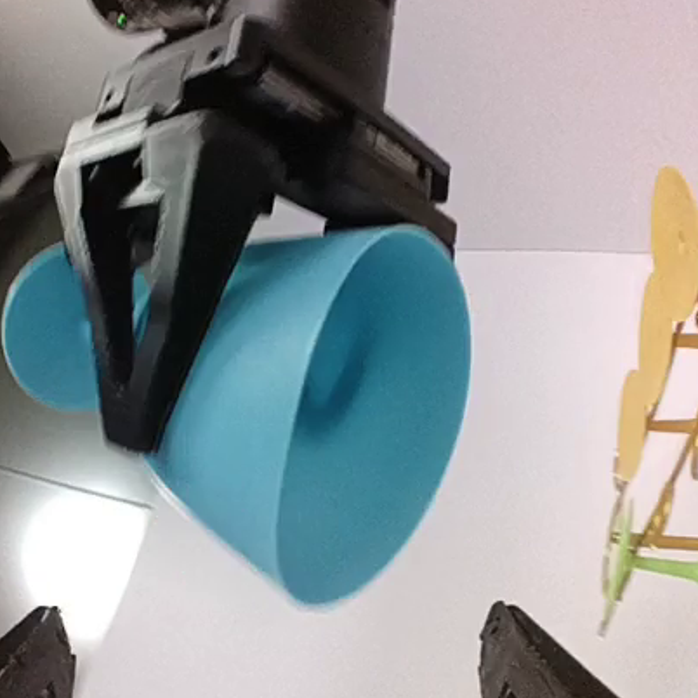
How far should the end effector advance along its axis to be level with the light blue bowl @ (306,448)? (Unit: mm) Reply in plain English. Along the gripper's pointing direction, the light blue bowl @ (306,448) lies ahead of the fingertips by 88 mm.
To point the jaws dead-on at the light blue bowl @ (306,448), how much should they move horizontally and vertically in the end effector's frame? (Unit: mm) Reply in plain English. The alignment correction needed for the light blue bowl @ (306,448) in the gripper frame is 8 mm right and 21 mm down.
